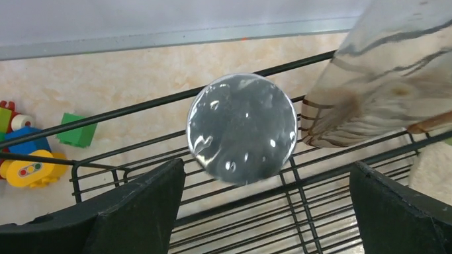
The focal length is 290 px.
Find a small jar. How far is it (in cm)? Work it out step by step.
Position in the image: (242, 128)
Edges: (210, 175), (272, 82)
Span in pixels = √((272 − 210)² + (175 − 82)²) = 112 px
Physical span ≈ 5.6 cm
Distance = focal length × physical span / span in pixels = 290 × 5.6 / 112 = 14.5 cm
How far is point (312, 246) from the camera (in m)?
0.412
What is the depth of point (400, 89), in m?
0.128
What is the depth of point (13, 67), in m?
0.435
